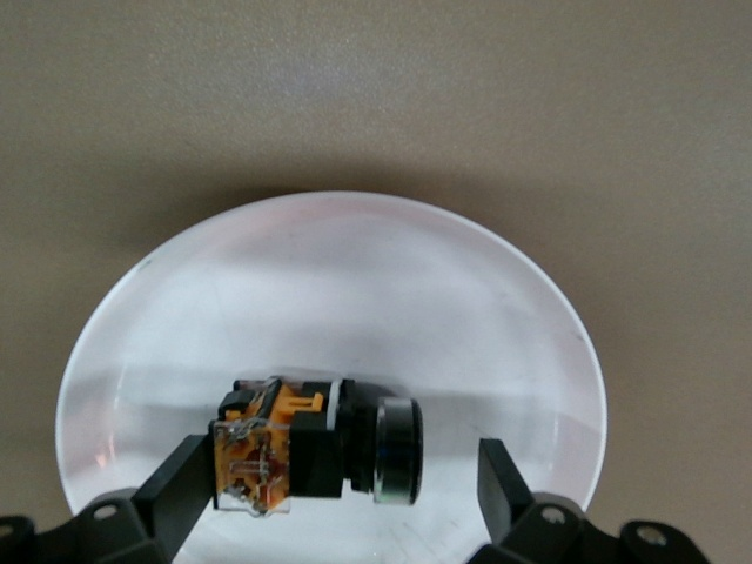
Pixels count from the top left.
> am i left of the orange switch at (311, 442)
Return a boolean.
false
